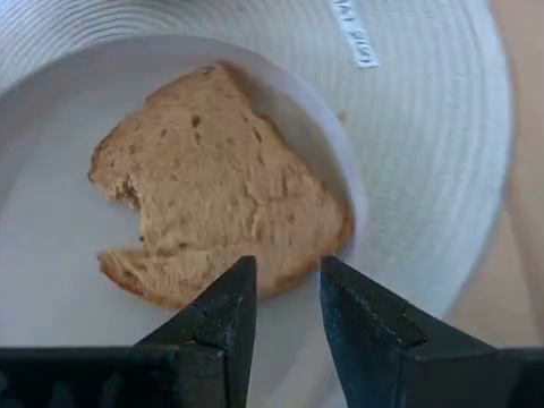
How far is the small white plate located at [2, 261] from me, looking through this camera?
About 15.1 centimeters
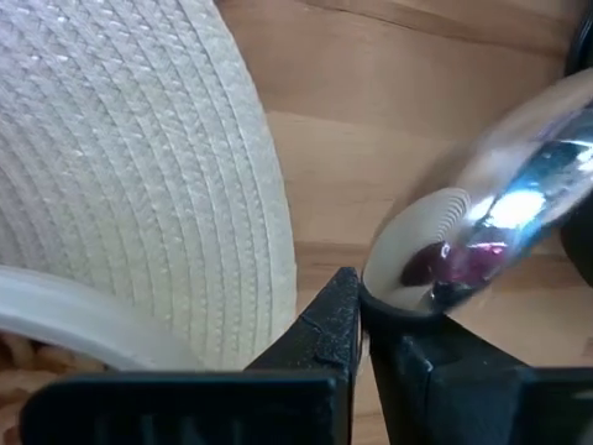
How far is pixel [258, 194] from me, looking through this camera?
About 13.8 centimeters
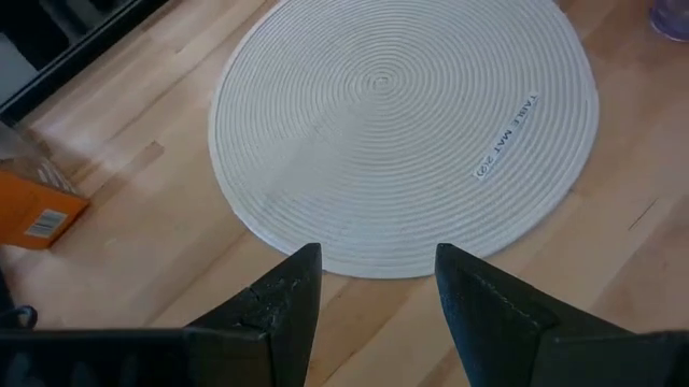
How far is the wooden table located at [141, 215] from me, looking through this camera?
About 34.6 centimeters
